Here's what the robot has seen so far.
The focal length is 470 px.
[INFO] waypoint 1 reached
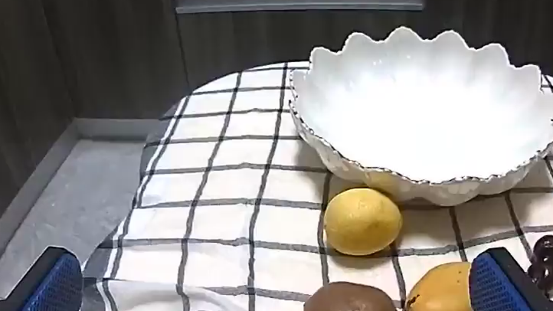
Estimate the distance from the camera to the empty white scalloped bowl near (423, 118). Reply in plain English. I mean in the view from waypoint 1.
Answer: The depth is 0.527 meters.
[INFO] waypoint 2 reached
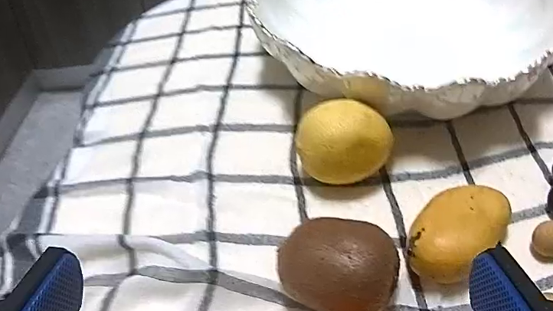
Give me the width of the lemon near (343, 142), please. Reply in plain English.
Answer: Roughly 0.063 meters.
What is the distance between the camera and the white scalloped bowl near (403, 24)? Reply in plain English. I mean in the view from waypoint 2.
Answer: Estimated at 0.458 meters.
